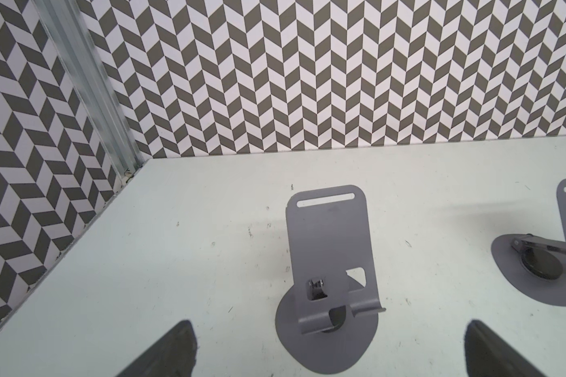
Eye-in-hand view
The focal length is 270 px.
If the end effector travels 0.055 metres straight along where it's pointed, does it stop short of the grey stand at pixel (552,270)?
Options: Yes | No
Yes
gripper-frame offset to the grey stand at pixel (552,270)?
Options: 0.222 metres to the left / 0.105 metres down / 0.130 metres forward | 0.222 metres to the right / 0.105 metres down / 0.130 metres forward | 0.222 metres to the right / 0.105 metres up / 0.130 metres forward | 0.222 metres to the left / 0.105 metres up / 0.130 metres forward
0.222 metres to the right / 0.105 metres down / 0.130 metres forward
